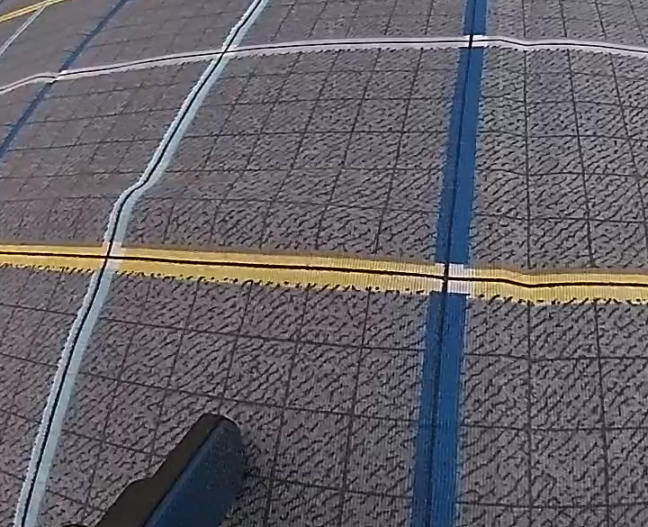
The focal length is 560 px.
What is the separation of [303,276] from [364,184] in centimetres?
3.4

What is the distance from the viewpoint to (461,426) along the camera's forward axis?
0.111m

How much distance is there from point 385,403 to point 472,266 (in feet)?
0.135

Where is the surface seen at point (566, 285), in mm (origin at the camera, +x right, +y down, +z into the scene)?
(58, 5, 124)

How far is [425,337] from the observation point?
4.94 inches

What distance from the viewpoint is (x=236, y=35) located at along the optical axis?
0.232 meters

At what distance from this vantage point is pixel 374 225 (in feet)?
0.488

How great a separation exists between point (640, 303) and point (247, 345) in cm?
9.6

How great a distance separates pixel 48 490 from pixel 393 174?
132mm

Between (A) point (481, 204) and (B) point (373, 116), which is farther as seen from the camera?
(B) point (373, 116)

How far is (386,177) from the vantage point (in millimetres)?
159

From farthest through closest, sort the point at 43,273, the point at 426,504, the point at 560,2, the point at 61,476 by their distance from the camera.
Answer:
the point at 560,2 > the point at 43,273 > the point at 61,476 > the point at 426,504

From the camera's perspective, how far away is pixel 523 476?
0.101 metres

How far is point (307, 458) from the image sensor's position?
4.55 inches

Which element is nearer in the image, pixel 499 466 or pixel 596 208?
pixel 499 466

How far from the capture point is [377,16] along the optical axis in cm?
21.7

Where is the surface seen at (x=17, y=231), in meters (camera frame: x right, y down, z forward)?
(-0.119, -0.011, 0.188)

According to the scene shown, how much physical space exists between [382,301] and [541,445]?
0.051 meters

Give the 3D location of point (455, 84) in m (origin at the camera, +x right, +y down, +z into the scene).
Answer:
(0.043, -0.061, 0.178)

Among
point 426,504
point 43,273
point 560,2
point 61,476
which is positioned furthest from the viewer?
point 560,2

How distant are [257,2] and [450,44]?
0.108m

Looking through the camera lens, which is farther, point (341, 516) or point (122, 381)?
point (122, 381)

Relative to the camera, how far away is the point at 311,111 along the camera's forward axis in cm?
18.5
